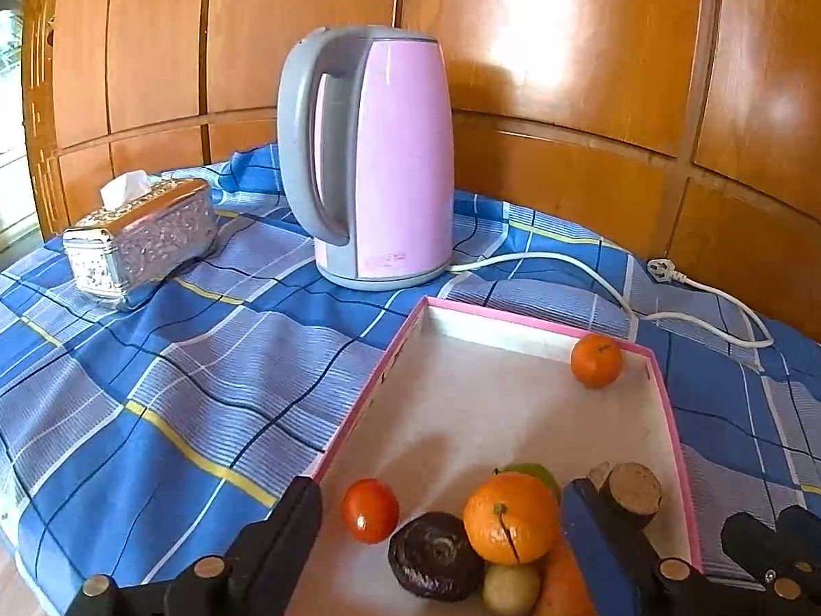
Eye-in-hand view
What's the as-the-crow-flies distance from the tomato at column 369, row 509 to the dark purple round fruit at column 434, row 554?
approx. 3.5 centimetres
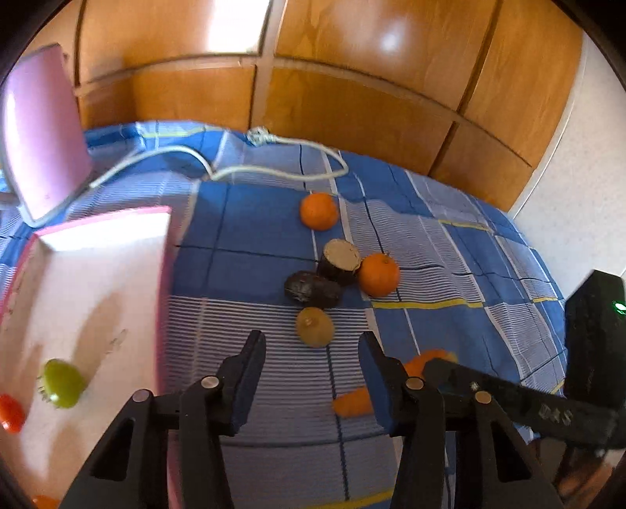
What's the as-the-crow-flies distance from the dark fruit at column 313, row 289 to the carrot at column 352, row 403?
approx. 8.1 centimetres
